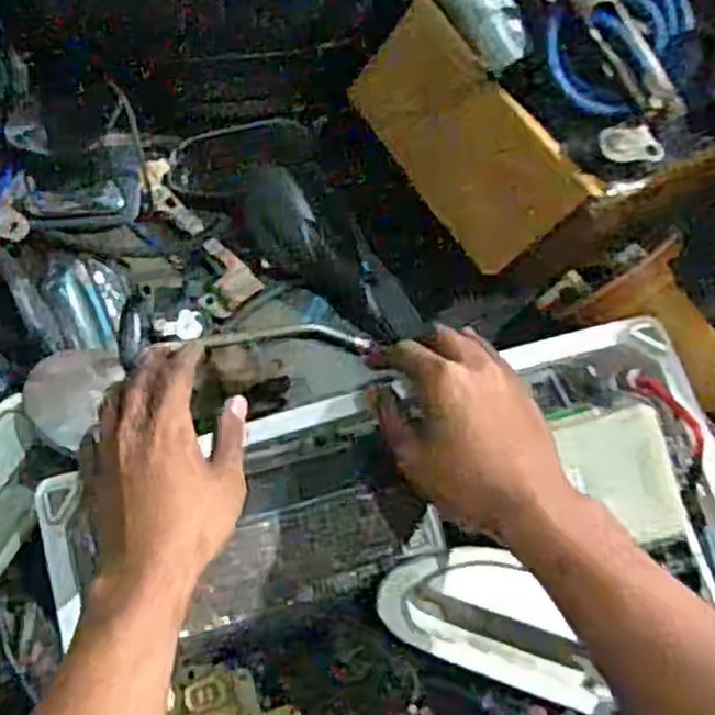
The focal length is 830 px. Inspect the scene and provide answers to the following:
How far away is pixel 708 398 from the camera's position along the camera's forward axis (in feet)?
2.29

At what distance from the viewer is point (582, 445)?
1.959 ft

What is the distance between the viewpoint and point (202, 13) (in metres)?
0.64

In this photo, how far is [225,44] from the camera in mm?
652

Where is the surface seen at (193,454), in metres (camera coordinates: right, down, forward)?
(-0.097, 0.055, 0.476)

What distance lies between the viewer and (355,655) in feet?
1.79

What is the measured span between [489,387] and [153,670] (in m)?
0.24

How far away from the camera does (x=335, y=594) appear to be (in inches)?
21.49

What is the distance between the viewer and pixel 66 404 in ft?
1.90

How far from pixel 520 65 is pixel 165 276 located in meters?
0.33

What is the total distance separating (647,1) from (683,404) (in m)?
0.27

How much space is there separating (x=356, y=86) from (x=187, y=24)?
14.5cm

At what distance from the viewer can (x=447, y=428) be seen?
48.9 centimetres

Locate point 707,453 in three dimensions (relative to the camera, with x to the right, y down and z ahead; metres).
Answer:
(0.221, 0.060, 0.598)

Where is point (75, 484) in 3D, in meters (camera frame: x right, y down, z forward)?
(-0.184, 0.082, 0.519)

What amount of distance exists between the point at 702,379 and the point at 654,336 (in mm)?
108

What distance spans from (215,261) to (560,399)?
0.30m

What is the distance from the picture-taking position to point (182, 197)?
2.295ft
